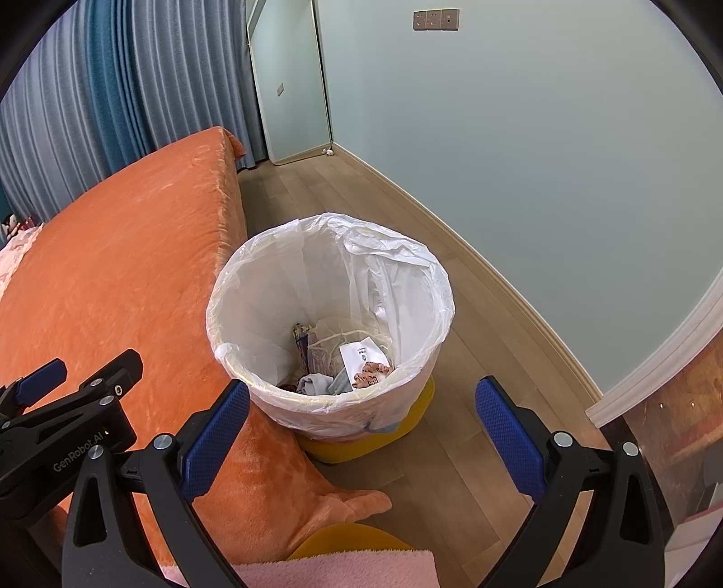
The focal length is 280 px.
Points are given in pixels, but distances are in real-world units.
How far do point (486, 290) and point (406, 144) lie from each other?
2.448 ft

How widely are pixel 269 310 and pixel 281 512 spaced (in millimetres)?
266

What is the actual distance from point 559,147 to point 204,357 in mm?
857

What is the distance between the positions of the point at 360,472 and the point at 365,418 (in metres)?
0.438

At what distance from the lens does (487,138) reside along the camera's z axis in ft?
2.351

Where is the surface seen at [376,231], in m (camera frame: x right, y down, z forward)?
(0.015, -0.088, 0.332)

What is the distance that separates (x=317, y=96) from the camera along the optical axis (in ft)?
5.325

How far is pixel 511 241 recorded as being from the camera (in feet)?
2.691

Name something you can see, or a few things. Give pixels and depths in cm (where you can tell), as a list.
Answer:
- pink patterned scrap (371, 374): 40.1 cm
- pink towel (343, 567)
- white liner bag (406, 271): 33.2 cm

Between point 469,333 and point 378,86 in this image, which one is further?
point 378,86

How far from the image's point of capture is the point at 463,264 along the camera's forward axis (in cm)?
106.8

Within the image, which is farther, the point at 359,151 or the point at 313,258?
the point at 359,151

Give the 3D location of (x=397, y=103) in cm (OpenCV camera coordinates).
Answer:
(15.3, -91.1, 103.1)

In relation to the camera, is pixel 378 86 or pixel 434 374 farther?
pixel 378 86

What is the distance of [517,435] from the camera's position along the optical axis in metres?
0.071

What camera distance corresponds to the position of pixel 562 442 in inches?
2.37

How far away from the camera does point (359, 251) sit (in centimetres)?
35.3

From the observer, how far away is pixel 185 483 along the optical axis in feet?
0.175
